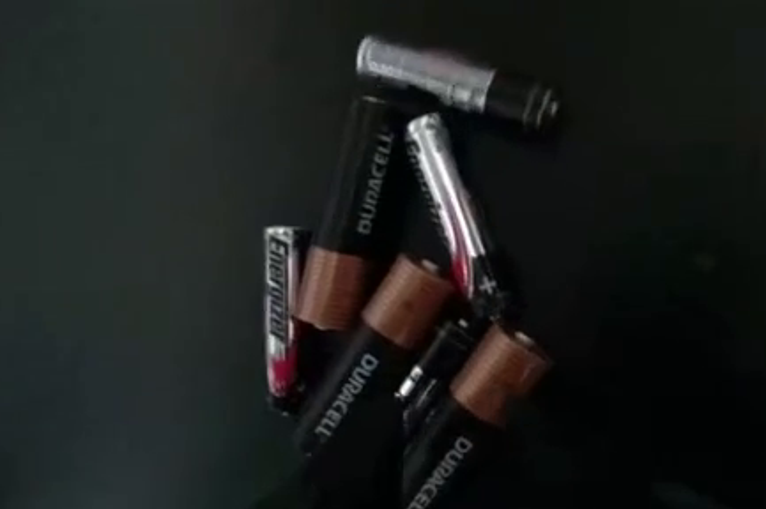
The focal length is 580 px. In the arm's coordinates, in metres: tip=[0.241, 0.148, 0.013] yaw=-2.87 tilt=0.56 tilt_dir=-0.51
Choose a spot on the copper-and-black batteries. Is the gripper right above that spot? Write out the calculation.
Copper-and-black batteries: pixel (439, 486)
Where the gripper would land: (466, 418)
Error right in the picture ~ -0.007 m
Error up in the picture ~ -0.015 m
Picture right, in the arm's axes = (cos(yaw), sin(yaw)) = (cos(-2.87), sin(-2.87)) = (-0.963, -0.268)
Picture up, in the arm's axes = (-sin(yaw), cos(yaw)) = (0.268, -0.963)
Move = error right * picture right + error up * picture up = -0.007 * (-0.963, -0.268) + (-0.015) * (0.268, -0.963) = (0.003, 0.016) m
Target = tip + move = (0.241, 0.148) + (0.003, 0.016) = (0.244, 0.164) m
Distance to move = sqrt(0.003**2 + 0.016**2) = 0.016 m
Lined up (within 0.02 m)? 0.016 < 0.02, so yes
